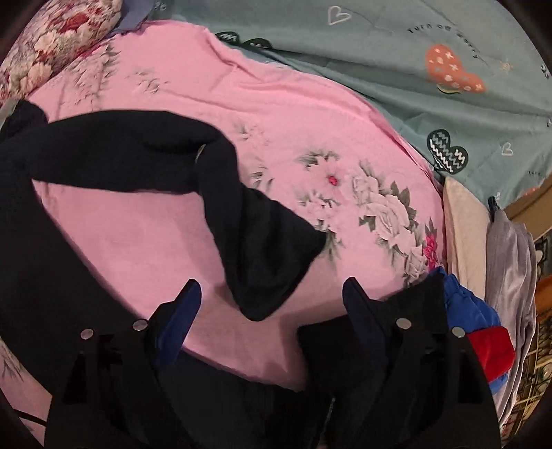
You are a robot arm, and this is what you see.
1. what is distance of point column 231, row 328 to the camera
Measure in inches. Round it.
Roughly 7 inches.
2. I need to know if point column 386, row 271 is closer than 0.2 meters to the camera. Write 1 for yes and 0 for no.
0
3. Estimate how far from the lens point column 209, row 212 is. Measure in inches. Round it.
Roughly 7 inches.
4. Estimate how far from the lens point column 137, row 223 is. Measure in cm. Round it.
Roughly 18 centimeters.
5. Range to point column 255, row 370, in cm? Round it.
Roughly 16 centimeters.
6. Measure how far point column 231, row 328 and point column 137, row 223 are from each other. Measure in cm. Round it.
Roughly 13 centimeters.
